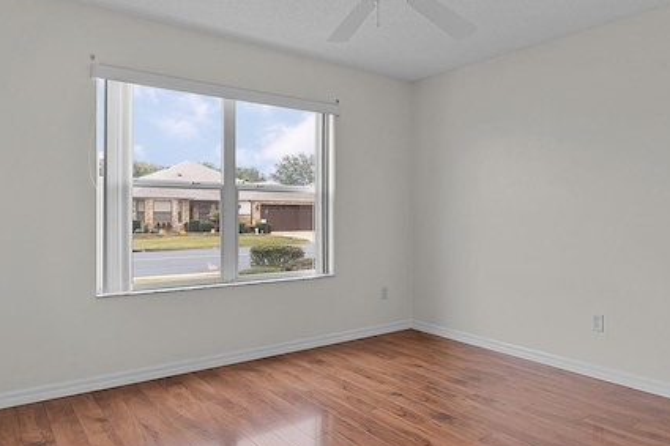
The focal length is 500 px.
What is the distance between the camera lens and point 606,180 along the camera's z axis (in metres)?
3.27

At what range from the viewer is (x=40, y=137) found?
3228 millimetres

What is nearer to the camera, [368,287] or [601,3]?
[601,3]

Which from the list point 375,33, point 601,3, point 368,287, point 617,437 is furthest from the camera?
point 368,287

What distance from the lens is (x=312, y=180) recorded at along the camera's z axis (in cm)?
443

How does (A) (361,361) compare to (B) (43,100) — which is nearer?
(B) (43,100)

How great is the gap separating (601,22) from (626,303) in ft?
6.28

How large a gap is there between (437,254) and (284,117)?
6.11 ft

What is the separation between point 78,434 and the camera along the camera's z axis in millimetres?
2721

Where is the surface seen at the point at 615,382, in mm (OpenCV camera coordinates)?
(1889, 1072, 3168)

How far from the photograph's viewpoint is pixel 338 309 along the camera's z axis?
14.6ft

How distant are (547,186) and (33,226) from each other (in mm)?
3456

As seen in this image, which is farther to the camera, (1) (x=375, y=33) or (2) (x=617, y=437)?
(1) (x=375, y=33)

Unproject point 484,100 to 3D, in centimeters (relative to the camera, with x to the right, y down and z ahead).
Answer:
(129, -105, 415)

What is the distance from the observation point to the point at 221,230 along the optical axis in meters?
3.95

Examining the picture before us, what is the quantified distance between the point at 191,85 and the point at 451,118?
2.23 metres

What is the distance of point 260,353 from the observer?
4028 millimetres

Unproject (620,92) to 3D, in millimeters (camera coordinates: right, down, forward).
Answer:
(1933, -887, 3183)

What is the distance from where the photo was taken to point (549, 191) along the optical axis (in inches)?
143

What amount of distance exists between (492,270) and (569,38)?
6.20 ft

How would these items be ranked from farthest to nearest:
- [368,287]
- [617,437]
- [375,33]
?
[368,287] → [375,33] → [617,437]

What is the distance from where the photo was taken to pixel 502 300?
4000 mm

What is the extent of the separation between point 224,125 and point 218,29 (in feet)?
2.26
